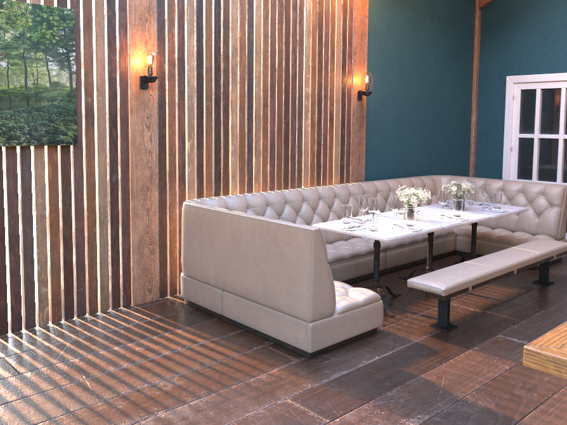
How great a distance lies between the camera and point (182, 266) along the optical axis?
473cm

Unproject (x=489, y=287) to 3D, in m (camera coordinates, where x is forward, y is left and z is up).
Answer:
(5.36, -1.93, -0.70)

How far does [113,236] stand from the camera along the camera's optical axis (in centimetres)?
453

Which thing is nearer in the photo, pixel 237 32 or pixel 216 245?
pixel 216 245

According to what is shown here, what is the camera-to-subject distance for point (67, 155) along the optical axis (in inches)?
165

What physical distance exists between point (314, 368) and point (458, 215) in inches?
92.6

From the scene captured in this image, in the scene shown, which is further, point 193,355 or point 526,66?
point 526,66

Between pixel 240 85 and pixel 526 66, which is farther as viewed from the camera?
pixel 526 66

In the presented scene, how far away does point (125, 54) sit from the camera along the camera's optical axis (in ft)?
14.4

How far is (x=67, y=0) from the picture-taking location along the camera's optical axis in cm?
407

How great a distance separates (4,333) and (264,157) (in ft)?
8.87

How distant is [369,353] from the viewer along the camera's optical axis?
3.83m

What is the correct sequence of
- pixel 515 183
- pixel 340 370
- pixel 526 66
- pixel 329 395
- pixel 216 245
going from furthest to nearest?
pixel 526 66, pixel 515 183, pixel 216 245, pixel 340 370, pixel 329 395

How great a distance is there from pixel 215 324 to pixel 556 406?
233 centimetres

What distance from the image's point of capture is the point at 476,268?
447cm

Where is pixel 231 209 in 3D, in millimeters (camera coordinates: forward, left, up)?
(5049, 465, 27)

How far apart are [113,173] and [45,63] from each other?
98 cm

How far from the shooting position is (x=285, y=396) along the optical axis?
3.23 metres

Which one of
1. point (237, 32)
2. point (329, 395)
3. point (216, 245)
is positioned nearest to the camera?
point (329, 395)

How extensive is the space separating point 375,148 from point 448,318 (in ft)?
9.63

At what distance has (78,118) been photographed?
420 centimetres

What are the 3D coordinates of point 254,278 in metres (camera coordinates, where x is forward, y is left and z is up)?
(4.03, 0.21, -0.47)

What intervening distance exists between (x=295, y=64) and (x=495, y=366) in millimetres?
3410
